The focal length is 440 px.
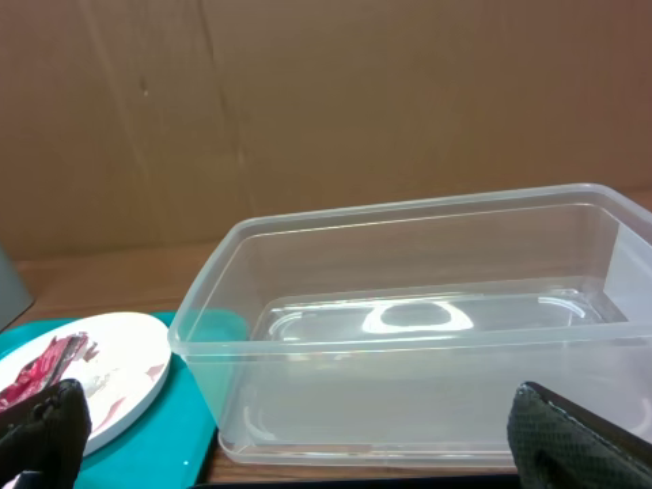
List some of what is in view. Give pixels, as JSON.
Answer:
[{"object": "clear tub", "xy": [436, 326]}]

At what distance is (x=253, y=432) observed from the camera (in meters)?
0.29

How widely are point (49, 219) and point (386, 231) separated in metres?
0.55

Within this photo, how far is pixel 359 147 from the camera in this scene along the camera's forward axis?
1.909 ft

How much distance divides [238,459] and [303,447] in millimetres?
46

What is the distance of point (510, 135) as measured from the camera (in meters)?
0.57

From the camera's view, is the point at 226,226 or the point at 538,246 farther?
the point at 226,226

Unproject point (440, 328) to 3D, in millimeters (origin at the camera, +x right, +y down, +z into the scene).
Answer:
(99, 73, 392)

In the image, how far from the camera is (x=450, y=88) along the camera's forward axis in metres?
0.54

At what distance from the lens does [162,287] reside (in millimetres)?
546

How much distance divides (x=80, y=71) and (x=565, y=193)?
22.54 inches

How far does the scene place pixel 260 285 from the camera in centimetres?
42.8

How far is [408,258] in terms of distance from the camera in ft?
1.37

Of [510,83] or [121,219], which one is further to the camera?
[121,219]

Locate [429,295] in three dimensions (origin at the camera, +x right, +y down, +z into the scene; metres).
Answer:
(0.099, 0.049, 0.430)

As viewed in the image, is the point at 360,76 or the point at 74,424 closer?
the point at 74,424

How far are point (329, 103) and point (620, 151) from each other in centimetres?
36.8

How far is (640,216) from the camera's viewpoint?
1.029 feet
